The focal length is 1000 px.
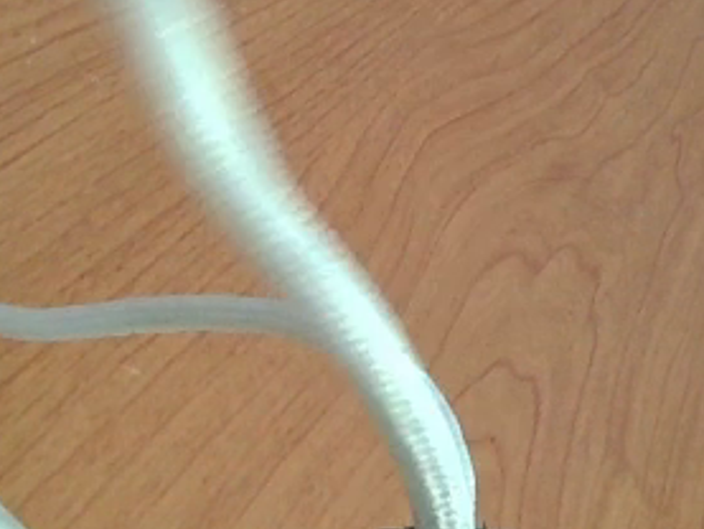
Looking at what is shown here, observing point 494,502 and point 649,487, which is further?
point 649,487

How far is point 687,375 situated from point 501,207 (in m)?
0.09

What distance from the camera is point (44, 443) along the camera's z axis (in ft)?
0.67

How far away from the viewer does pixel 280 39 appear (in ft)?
0.97

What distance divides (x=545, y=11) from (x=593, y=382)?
16.2cm

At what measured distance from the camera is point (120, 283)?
23.1 centimetres

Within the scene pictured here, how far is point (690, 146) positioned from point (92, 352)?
29.1 cm

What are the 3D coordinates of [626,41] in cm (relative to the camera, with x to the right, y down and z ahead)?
(12.0, -9.7, 42.3)

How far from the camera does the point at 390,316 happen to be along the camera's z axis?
27.4 centimetres

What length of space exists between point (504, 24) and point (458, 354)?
0.15 meters

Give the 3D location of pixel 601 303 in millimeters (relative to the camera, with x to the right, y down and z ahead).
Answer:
(84, 13, 331)

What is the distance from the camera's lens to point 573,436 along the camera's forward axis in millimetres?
295

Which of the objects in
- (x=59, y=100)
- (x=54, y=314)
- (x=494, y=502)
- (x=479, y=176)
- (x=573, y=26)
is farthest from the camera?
(x=573, y=26)

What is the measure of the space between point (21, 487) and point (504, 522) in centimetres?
12.6

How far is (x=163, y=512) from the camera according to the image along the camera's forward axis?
0.21 metres

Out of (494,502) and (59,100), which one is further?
(494,502)

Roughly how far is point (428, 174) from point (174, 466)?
130 millimetres

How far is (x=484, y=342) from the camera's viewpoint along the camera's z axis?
0.29 meters

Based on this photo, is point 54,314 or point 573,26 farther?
point 573,26

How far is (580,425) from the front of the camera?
0.30 meters

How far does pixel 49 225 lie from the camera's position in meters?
0.23

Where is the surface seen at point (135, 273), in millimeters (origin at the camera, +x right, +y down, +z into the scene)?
(-49, 2, 234)

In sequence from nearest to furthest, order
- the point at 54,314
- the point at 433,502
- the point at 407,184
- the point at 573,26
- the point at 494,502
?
the point at 433,502
the point at 54,314
the point at 494,502
the point at 407,184
the point at 573,26
